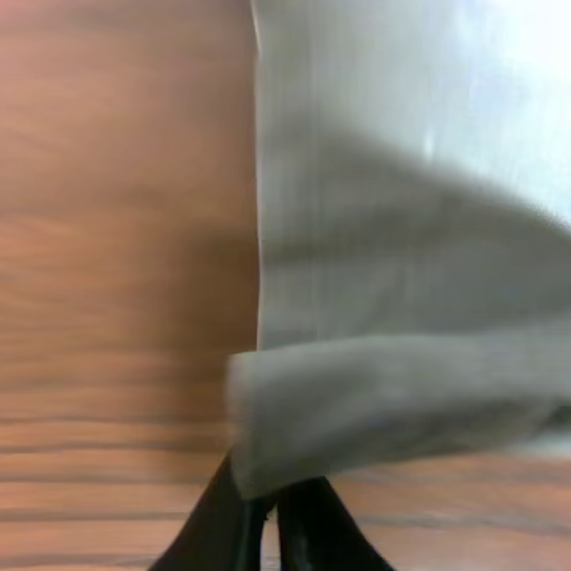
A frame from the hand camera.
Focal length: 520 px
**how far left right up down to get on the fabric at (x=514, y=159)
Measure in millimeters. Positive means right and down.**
(73, -39)

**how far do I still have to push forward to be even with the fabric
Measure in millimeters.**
83

